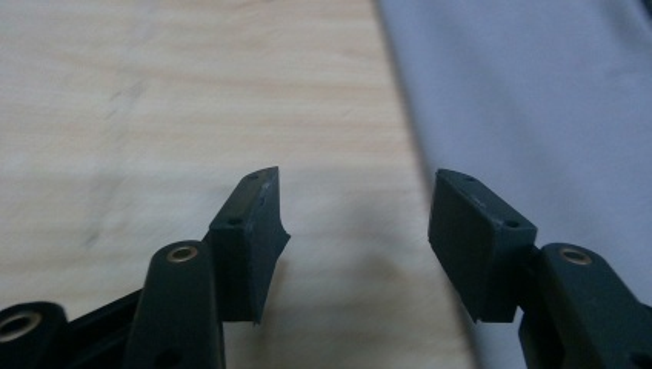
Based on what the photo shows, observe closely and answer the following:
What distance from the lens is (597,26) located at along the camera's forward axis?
0.750 feet

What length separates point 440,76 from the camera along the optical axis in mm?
197

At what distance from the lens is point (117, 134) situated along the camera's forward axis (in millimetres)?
158

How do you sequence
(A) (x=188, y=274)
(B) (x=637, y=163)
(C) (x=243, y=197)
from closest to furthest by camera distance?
(A) (x=188, y=274)
(C) (x=243, y=197)
(B) (x=637, y=163)

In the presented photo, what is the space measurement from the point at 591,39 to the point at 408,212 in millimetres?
188

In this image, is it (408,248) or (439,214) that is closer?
(439,214)

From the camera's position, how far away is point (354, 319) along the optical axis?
0.135 m

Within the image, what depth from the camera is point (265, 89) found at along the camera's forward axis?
0.183 m

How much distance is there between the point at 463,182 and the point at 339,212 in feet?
0.234

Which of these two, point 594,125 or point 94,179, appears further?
point 594,125

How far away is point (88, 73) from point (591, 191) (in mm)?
267

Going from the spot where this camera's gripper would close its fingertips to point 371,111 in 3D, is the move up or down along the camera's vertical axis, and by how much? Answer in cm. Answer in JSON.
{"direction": "up", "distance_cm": 4.8}

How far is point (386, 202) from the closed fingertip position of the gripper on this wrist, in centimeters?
5.2

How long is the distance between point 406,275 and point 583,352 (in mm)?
96

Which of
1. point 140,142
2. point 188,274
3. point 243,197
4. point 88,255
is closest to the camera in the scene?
point 188,274

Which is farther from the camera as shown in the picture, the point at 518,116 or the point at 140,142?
the point at 518,116

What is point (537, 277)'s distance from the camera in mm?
70

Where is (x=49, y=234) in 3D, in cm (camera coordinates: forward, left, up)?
(13.3, 11.1, -2.0)

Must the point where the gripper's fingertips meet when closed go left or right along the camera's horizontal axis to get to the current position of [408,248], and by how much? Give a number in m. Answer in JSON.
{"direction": "right", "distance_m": 0.028}

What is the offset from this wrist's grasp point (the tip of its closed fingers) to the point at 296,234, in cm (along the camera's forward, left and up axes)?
(3.5, 2.3, -1.5)

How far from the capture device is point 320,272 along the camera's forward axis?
0.142 metres

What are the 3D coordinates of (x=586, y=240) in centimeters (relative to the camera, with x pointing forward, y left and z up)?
(15.8, -12.4, -2.7)

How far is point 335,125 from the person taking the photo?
17.7 centimetres

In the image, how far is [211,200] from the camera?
149 millimetres

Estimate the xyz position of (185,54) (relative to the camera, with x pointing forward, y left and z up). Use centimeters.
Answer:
(18.6, 7.9, 7.3)

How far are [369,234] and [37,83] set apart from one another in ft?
0.593

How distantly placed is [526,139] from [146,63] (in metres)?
0.211
